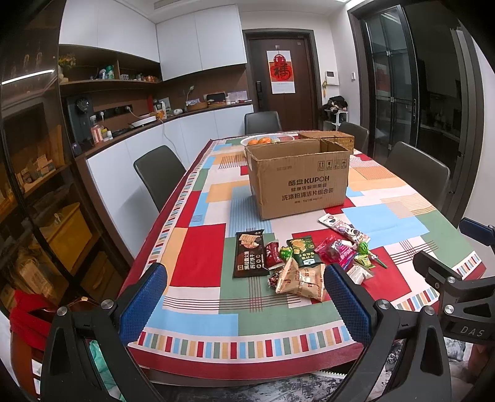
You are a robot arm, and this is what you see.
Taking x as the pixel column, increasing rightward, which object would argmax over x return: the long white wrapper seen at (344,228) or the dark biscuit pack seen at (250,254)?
The long white wrapper.
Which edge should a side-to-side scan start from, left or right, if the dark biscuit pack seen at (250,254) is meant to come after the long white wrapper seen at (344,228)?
Right.
